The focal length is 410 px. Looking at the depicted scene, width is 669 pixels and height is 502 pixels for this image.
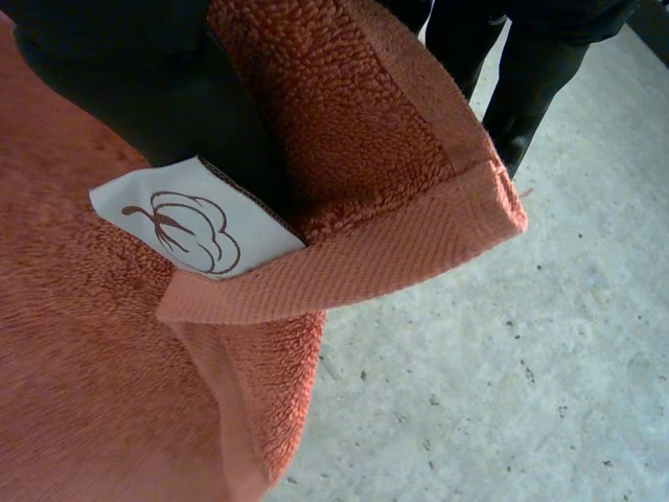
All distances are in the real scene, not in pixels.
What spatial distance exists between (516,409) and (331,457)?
0.29 meters

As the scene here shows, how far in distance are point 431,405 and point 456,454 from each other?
7.1 cm

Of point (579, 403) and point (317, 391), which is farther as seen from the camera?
point (579, 403)

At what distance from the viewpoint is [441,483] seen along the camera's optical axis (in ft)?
1.75

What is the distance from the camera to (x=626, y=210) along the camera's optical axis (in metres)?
0.83

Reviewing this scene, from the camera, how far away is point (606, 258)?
765mm

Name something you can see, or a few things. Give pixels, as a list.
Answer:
- white label (188,224)

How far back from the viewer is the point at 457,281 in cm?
64.7

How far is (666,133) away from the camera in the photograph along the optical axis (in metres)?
0.96

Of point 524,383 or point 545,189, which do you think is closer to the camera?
point 524,383

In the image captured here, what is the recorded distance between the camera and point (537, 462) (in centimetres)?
58.5

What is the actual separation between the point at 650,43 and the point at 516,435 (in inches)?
41.91

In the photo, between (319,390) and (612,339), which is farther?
(612,339)

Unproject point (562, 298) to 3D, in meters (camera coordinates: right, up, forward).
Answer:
(0.397, -0.087, 0.701)

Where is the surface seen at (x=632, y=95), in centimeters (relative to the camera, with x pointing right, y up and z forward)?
(72.3, 36.4, 97.6)

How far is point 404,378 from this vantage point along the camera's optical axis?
567mm

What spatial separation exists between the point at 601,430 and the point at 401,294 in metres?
0.38

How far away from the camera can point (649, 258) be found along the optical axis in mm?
801
